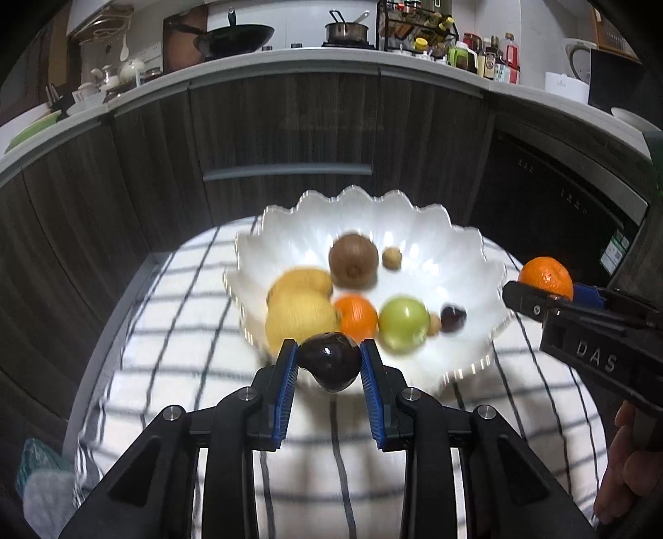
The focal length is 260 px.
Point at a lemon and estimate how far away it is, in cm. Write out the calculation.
Location: (298, 315)
Edge pixels: (265, 331), (330, 303)
Size in the image = √((330 − 265)² + (331 − 303)²) = 71 px
Actual size ≈ 5.4 cm
Depth = focal length × actual size / size in the image = 260 × 5.4 / 71 = 19.8 cm
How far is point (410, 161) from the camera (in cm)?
75.1
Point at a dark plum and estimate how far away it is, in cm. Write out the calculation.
Location: (330, 356)
Edge pixels: (309, 337), (354, 380)
Size in the image = √((354 − 309)² + (380 − 337)²) = 62 px
Actual size ≈ 2.8 cm
Depth = focal length × actual size / size in the image = 260 × 2.8 / 62 = 11.7 cm
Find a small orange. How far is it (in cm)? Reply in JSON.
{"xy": [544, 274], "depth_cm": 11.8}
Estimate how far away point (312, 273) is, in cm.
26.1
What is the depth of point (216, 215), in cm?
88.1
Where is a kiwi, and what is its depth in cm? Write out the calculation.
Location: (353, 253)
Edge pixels: (328, 260), (378, 260)
Size in the image = 378 − 328 = 50 px
Actual size ≈ 5.4 cm
Depth = focal length × actual size / size in the image = 260 × 5.4 / 50 = 28.1 cm
